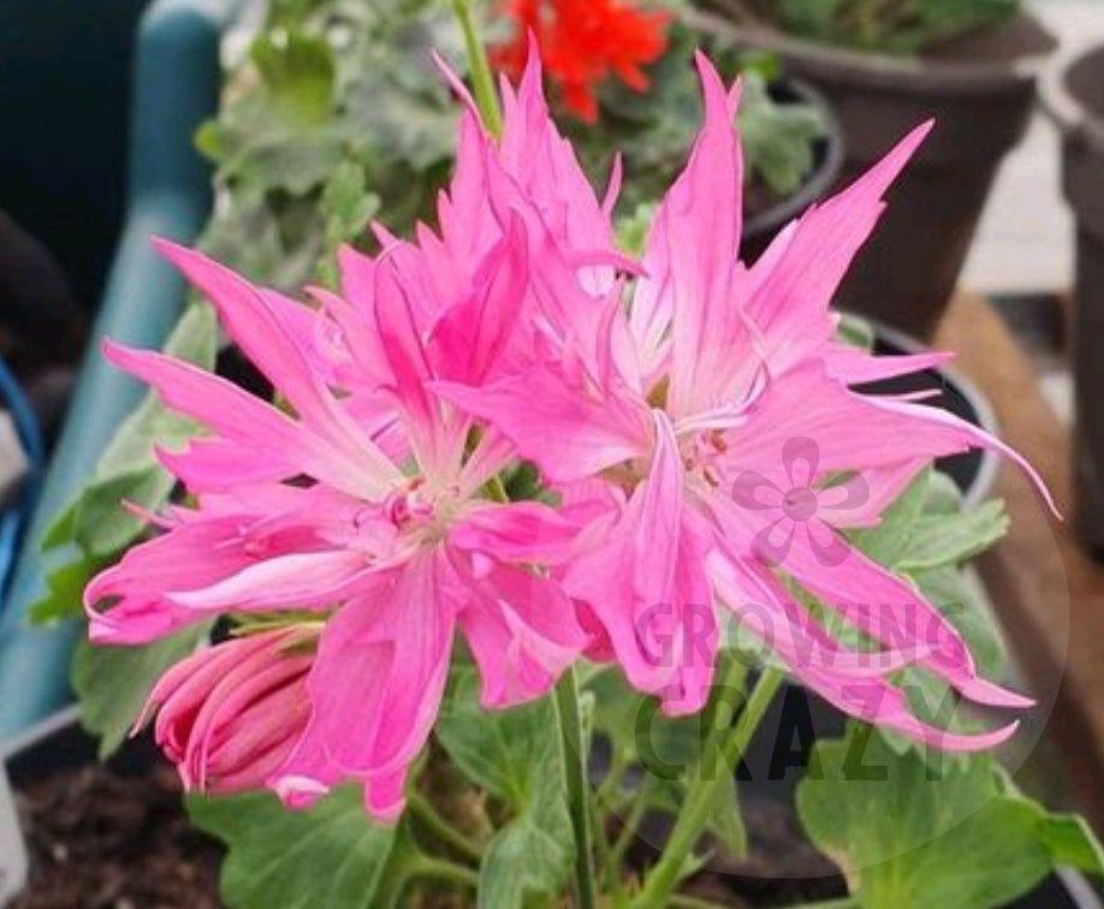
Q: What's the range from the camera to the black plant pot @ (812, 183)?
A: 72.4 centimetres
